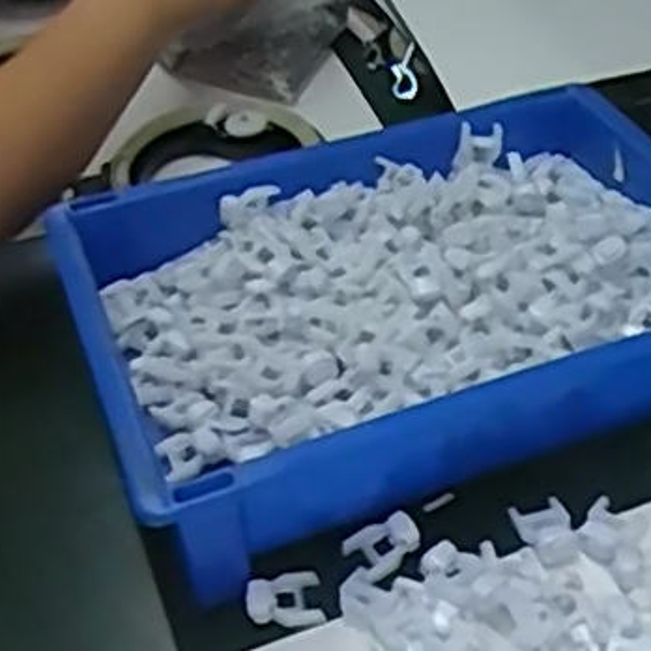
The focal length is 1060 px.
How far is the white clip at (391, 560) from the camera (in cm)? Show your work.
Endpoints: (344, 555), (408, 515)
Real size ~ 3.1 cm
Apparent size = sqrt((408 - 344)**2 + (555 - 515)**2) = 75 px
Distance = focal length * real size / apparent size = 1060 * 3.1 / 75 = 43.8 cm
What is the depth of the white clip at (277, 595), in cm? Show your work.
Endpoints: (246, 610), (323, 610)
Real size ~ 3.1 cm
Apparent size = 323 - 246 = 77 px
Distance = focal length * real size / apparent size = 1060 * 3.1 / 77 = 42.7 cm
